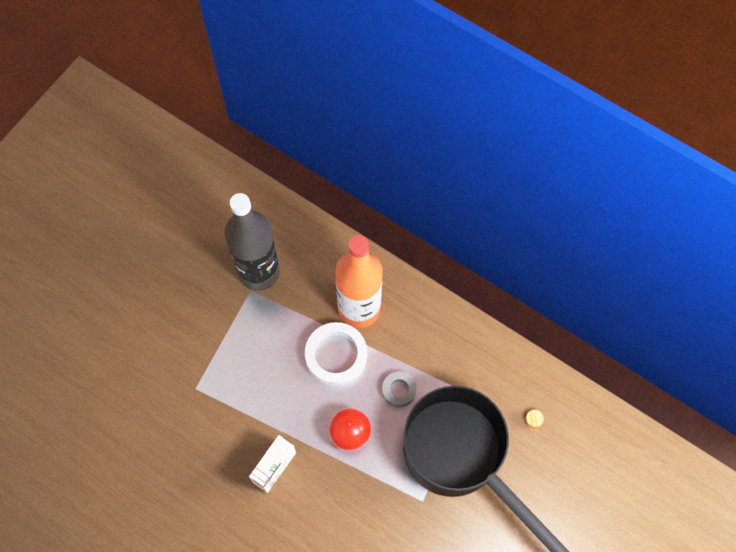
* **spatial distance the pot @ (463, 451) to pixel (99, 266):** 2.4 feet
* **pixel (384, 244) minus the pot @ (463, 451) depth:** 3.2 feet
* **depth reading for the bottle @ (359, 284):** 5.1 feet
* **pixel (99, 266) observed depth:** 5.9 feet
